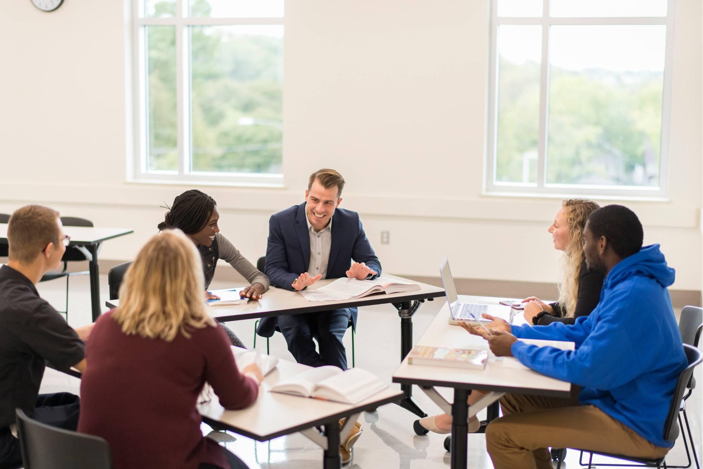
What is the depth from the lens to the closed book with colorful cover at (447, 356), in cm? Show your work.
Edge pixels: (408, 355), (487, 360)
Real span parallel to the image plane ~ 25.3 cm
Apparent span = sqrt((487 - 408)**2 + (360 - 355)**2) = 79 px
Focal length ~ 690 px
Depth = focal length * real span / apparent span = 690 * 25.3 / 79 = 221.0 cm
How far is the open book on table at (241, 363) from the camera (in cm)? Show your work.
Edge pixels: (197, 398), (277, 360)
Real span parallel to the image plane ~ 28.2 cm
Apparent span = sqrt((277 - 197)**2 + (398 - 360)**2) = 89 px
Depth = focal length * real span / apparent span = 690 * 28.2 / 89 = 218.6 cm
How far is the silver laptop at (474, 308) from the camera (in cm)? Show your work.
Edge pixels: (442, 260), (508, 314)
Real span parallel to the image plane ~ 36.3 cm
Apparent span = sqrt((508 - 442)**2 + (314 - 260)**2) = 85 px
Depth = focal length * real span / apparent span = 690 * 36.3 / 85 = 294.7 cm
